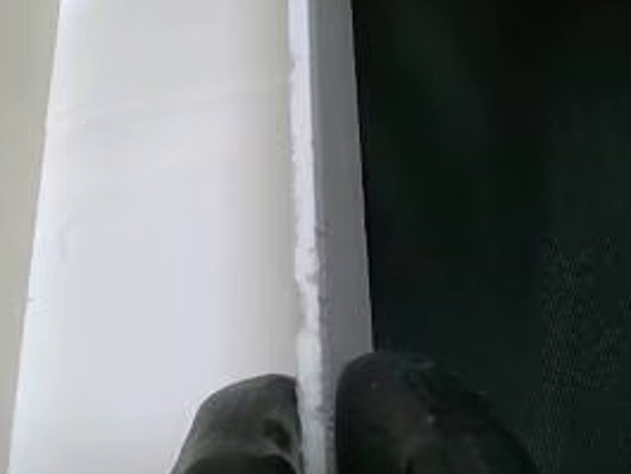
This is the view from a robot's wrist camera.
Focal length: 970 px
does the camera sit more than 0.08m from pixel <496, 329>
yes
